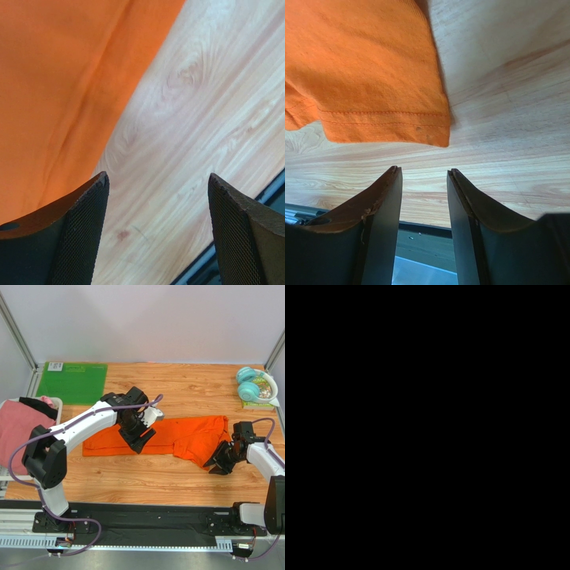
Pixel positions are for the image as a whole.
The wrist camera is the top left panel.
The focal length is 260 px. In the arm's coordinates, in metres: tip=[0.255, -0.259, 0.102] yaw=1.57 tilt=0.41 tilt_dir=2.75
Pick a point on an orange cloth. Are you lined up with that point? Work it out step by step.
Orange cloth: pixel (3, 101)
Where the gripper would land: (141, 116)
Error right in the image: about -0.107 m
Error up in the image: about 0.023 m
Image right, in the arm's axes = (cos(yaw), sin(yaw)) = (cos(1.57), sin(1.57)) = (0.001, 1.000)
Image up, in the arm's axes = (-sin(yaw), cos(yaw)) = (-1.000, 0.001)
Move = error right * image right + error up * image up = -0.107 * (0.001, 1.000) + 0.023 * (-1.000, 0.001) = (-0.023, -0.107) m
Target = tip + move = (0.255, -0.259) + (-0.023, -0.107) = (0.232, -0.366) m
Length of the move = sqrt((-0.023)^2 + (-0.107)^2) = 0.109 m
Lined up (within 0.02 m)? 0.109 >= 0.02, so no
